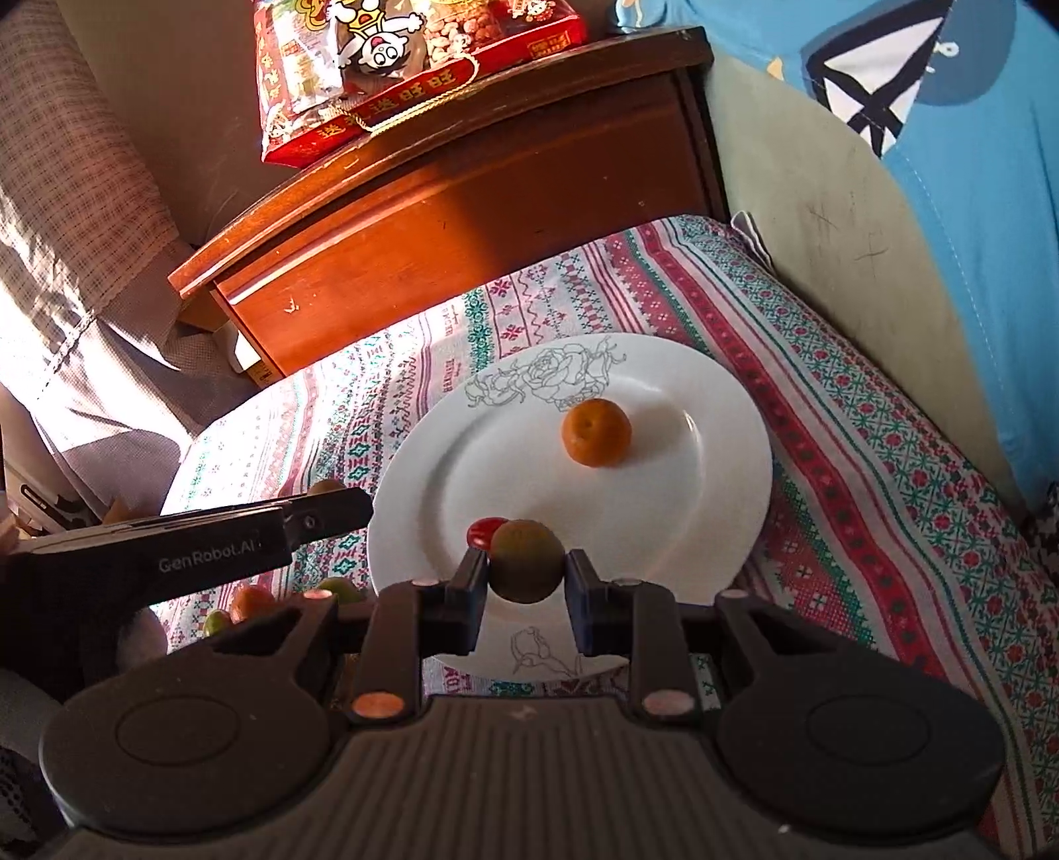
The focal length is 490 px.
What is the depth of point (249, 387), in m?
0.62
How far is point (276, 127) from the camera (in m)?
0.44
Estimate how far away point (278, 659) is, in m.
0.06
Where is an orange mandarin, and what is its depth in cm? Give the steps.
Position in the image: (596, 432)
Edges: (560, 432), (632, 432)
Apparent size = 632 - 560 = 72 px
Real size ≈ 3.4 cm
Depth = focal length · real size / apparent size = 490 · 3.4 / 72 = 23.1 cm
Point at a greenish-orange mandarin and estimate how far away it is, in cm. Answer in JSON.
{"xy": [527, 559], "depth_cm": 13.5}
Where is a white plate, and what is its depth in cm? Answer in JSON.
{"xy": [695, 489], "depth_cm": 20.5}
